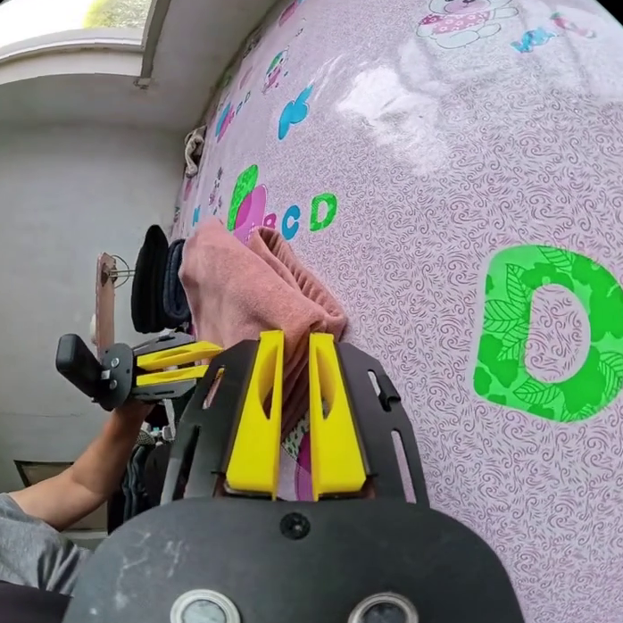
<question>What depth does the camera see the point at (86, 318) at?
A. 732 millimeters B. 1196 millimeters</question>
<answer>B.</answer>
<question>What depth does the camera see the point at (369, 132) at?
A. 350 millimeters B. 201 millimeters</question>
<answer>B.</answer>
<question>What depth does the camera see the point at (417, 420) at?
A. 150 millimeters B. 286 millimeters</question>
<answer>A.</answer>
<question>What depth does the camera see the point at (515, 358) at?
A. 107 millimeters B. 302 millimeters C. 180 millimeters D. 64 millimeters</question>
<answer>A.</answer>
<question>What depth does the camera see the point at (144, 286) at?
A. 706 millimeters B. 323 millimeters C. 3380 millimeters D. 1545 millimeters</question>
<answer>A.</answer>
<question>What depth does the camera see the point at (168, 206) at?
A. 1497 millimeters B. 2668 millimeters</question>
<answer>A.</answer>
